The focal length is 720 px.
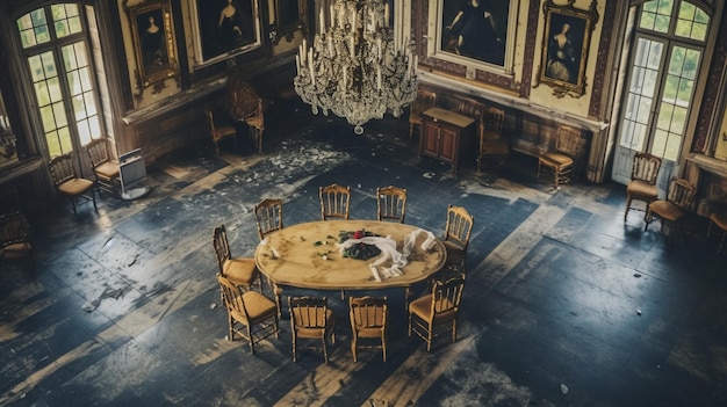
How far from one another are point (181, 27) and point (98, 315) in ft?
16.5

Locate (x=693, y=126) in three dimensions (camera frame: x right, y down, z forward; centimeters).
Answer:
(452, -105, 990)

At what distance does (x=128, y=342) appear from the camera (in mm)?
8102

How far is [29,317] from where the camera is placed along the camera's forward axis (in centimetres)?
844

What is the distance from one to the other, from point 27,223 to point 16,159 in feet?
3.48

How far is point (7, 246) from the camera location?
9.10 metres

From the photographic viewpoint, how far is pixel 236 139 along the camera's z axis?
12.6 meters

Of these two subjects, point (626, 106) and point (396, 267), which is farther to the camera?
point (626, 106)

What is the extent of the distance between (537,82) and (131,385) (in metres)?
7.37

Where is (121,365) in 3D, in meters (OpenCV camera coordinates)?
(-2.60, 1.75, 7.77)

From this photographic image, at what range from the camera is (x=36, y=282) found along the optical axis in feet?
29.6

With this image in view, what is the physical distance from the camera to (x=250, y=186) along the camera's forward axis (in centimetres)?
1120

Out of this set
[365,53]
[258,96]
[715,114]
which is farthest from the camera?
[258,96]

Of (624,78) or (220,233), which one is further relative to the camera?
(624,78)

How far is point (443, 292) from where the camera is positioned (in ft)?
27.5

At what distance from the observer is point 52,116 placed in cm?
1035

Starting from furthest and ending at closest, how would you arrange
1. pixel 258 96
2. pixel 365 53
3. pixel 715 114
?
1. pixel 258 96
2. pixel 715 114
3. pixel 365 53

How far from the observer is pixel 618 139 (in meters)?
11.1

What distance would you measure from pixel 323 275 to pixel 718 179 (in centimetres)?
581

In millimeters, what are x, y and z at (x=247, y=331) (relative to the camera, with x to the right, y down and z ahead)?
(-1274, 1409, 7977)

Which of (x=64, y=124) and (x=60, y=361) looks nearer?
(x=60, y=361)

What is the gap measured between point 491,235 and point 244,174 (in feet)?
13.4

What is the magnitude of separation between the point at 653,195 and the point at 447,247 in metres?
3.35
